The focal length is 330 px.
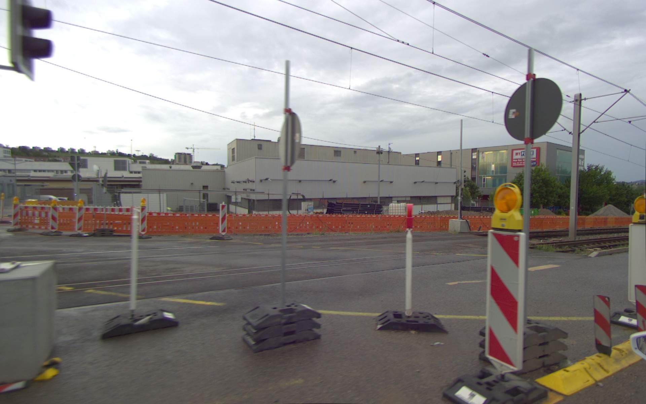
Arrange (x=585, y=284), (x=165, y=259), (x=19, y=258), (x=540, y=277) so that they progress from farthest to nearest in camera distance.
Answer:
(x=165, y=259) > (x=540, y=277) > (x=585, y=284) > (x=19, y=258)

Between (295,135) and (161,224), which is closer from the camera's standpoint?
(295,135)

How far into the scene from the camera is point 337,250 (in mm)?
9756

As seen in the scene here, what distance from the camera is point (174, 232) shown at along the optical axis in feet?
50.9

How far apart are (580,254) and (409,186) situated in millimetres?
40234

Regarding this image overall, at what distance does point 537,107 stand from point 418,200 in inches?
1974

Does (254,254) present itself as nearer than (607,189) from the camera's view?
Yes

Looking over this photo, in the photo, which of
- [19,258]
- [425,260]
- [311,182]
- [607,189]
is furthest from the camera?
[607,189]

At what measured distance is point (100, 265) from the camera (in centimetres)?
705

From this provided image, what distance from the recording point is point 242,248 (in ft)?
32.1

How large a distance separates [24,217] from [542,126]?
21975 mm

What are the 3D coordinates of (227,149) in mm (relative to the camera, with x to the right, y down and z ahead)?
(-15936, -8602, 54058)

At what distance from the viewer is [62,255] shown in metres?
8.13

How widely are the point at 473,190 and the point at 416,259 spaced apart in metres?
73.9

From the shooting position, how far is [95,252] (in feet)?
28.0

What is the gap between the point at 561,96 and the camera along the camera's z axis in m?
2.60

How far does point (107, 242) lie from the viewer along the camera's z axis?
395 inches

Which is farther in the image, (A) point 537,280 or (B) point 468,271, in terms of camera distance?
(B) point 468,271

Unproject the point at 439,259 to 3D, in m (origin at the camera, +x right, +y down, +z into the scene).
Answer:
(3.00, 1.39, 8.71)

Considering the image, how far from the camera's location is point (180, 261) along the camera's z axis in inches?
296

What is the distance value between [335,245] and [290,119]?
7.49 meters

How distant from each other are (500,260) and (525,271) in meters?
5.96

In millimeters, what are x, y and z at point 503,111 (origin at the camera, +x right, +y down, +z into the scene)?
(1678, -844, 3121)
